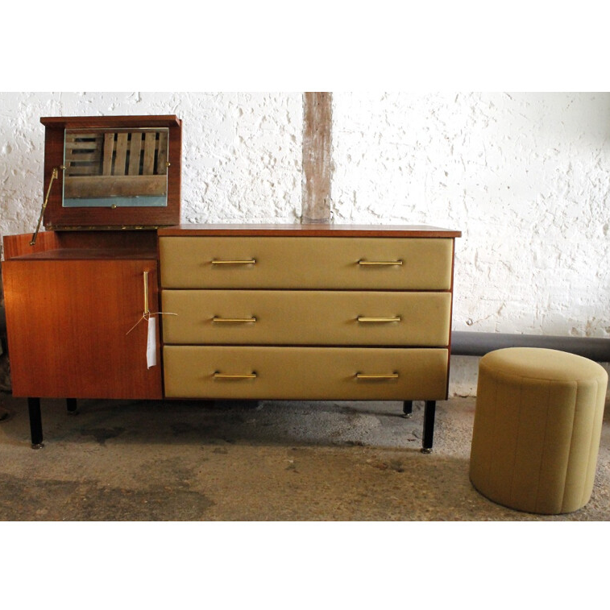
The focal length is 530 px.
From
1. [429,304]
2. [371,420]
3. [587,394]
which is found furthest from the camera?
[371,420]

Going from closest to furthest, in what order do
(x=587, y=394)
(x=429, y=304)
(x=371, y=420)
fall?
(x=587, y=394) → (x=429, y=304) → (x=371, y=420)

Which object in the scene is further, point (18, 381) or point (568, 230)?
point (568, 230)

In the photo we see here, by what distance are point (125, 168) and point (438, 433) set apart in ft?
6.63

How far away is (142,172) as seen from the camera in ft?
8.63

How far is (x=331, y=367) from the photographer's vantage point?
7.31ft

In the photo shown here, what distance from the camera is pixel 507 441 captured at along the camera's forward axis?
1925 mm

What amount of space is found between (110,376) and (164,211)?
0.86 metres

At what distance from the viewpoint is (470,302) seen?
2.91 metres

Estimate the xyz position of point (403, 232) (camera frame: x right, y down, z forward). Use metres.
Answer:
(0.40, -0.29, 2.13)

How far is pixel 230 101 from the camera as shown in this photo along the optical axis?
2759 mm

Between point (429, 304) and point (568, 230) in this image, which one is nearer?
point (429, 304)

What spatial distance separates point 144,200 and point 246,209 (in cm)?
53

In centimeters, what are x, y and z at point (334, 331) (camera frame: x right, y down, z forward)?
(12, 11, 221)

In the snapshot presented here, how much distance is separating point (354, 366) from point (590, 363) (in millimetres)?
895

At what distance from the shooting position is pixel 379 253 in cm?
216

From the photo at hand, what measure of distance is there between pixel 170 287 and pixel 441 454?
4.57ft

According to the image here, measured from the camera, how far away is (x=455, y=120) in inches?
109

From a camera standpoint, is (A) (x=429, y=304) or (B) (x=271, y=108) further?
(B) (x=271, y=108)

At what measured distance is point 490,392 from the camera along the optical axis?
6.48 ft

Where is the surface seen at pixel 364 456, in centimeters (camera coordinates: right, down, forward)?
(26, 67, 233)

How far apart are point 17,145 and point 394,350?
228cm

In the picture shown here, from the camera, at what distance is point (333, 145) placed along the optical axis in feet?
9.11
